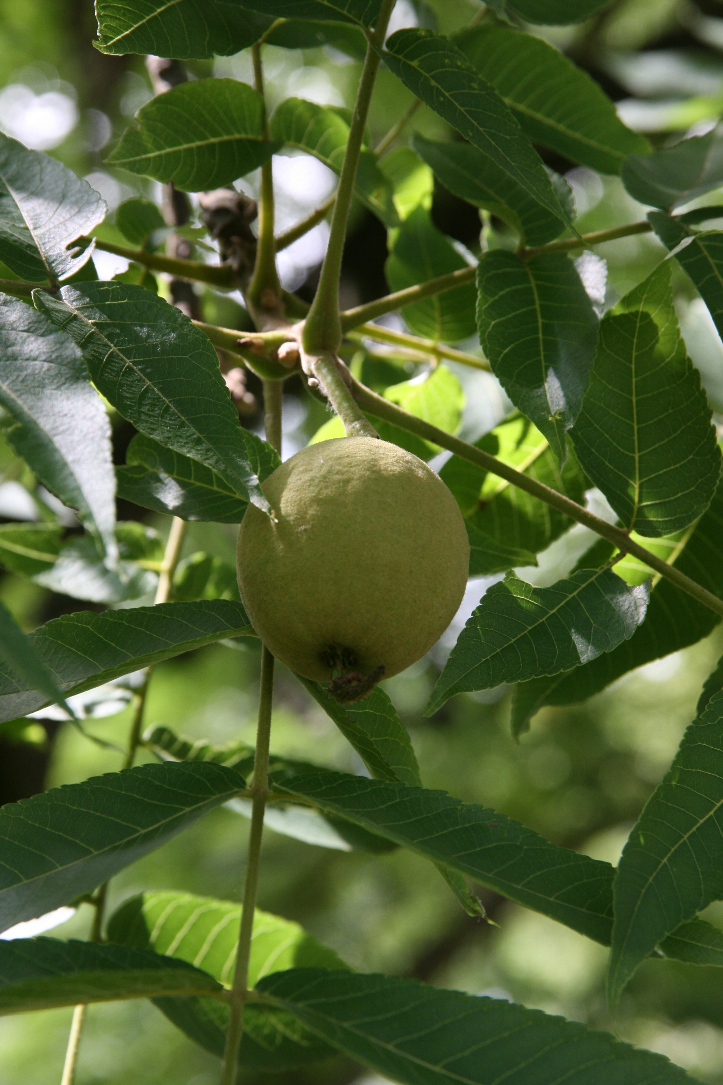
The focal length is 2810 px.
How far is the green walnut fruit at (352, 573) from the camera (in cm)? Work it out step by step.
Edges: (358, 435), (359, 674)
True size ≈ 4.6 cm
Size in pixels = √((359 - 358)² + (674 - 435)²) = 239 px
Depth = focal length · true size / size in pixels = 2810 · 4.6 / 239 = 54.1 cm
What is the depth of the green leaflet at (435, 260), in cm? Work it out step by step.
Edges: (410, 213), (464, 338)
True size ≈ 3.6 cm
Size in pixels = √((464 - 410)² + (338 - 213)²) = 136 px
Depth = focal length · true size / size in pixels = 2810 · 3.6 / 136 = 74.4 cm
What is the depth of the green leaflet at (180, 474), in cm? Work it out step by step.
Edges: (126, 463), (241, 520)
True size ≈ 2.7 cm
Size in pixels = √((241 - 126)² + (520 - 463)²) = 128 px
Depth = focal length · true size / size in pixels = 2810 · 2.7 / 128 = 59.3 cm
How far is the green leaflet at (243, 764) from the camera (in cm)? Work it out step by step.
Edges: (146, 731), (396, 846)
True size ≈ 6.6 cm
Size in pixels = √((396 - 146)² + (846 - 731)²) = 275 px
Depth = focal length · true size / size in pixels = 2810 · 6.6 / 275 = 67.4 cm
